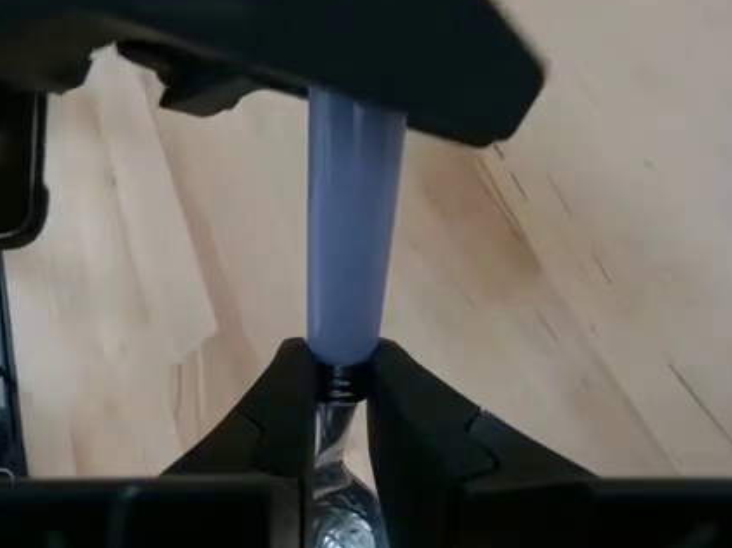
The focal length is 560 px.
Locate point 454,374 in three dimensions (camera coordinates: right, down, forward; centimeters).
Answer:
(3.1, 3.6, 20.8)

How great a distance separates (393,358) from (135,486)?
0.067 meters

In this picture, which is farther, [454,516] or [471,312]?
[471,312]

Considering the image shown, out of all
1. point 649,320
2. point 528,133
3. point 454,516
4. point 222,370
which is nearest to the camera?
point 454,516

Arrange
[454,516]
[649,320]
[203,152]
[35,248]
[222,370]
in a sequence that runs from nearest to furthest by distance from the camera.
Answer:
[454,516]
[649,320]
[222,370]
[203,152]
[35,248]

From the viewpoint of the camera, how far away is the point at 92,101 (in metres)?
0.380

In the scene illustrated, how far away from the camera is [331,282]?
10.9 cm

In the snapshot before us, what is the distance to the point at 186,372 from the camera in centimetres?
28.1

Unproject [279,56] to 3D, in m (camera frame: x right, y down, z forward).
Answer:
(-0.011, -0.028, 0.070)

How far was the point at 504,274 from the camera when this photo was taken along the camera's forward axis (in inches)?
8.03

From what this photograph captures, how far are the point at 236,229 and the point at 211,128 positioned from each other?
0.215ft

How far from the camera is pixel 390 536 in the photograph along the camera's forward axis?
9.1 centimetres

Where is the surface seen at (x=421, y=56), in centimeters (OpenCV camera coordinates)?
(0.7, -2.9, 7.7)

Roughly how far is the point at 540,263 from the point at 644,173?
0.041m

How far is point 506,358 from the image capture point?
199 mm

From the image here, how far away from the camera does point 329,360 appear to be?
0.382 ft

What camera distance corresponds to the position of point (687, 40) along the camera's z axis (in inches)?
7.26

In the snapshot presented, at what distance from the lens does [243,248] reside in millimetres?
273

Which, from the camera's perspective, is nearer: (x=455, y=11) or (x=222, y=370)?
(x=455, y=11)

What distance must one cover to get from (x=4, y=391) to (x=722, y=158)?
0.429m

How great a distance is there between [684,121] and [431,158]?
8.3 centimetres

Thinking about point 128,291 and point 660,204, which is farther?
point 128,291

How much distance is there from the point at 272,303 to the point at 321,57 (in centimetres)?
19.4
